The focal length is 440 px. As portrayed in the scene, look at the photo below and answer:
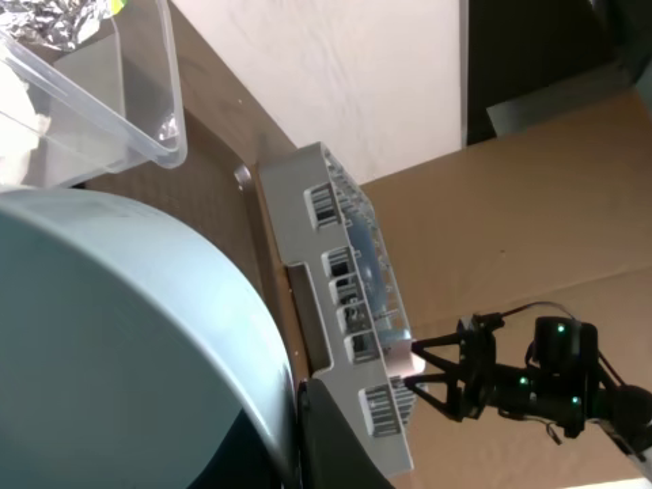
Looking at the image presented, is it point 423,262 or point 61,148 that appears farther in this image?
point 423,262

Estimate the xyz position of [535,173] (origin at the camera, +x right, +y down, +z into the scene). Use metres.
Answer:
(0.520, -0.178, 1.140)

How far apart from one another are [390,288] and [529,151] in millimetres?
504

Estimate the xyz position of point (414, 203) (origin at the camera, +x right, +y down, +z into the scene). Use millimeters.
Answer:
(236, -112, 1213)

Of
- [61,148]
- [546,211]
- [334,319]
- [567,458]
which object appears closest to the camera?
[61,148]

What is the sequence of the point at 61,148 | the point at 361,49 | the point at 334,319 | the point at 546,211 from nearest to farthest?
the point at 61,148 → the point at 334,319 → the point at 361,49 → the point at 546,211

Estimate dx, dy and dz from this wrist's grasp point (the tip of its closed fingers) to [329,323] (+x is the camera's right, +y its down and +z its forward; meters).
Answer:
(0.012, 0.075, 0.511)

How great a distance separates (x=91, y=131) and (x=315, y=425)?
0.17 m

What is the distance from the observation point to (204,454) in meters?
0.12

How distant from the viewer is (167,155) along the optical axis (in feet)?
0.69

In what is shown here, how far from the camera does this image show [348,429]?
0.07m

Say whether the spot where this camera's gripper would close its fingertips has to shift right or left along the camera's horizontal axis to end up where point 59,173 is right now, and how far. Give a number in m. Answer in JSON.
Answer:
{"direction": "left", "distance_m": 0.123}

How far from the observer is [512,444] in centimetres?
103.8

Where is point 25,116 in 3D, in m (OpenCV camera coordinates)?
(-0.117, -0.050, 0.161)

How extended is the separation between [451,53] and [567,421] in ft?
1.98

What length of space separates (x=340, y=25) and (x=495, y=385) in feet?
1.77

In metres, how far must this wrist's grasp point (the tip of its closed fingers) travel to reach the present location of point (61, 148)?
0.16

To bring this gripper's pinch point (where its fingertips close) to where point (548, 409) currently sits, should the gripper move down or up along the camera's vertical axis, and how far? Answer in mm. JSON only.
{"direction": "down", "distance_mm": 165}

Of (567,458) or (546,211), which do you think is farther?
(546,211)

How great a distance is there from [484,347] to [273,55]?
0.51 m

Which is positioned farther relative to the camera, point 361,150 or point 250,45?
point 361,150

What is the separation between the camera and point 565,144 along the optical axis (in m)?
1.14

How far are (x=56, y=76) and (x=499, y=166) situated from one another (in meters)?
1.16

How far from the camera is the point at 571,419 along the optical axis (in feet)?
1.77

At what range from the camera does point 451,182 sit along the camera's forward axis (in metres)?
1.20

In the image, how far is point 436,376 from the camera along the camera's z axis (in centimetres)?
64.4

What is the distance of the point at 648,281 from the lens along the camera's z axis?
3.373ft
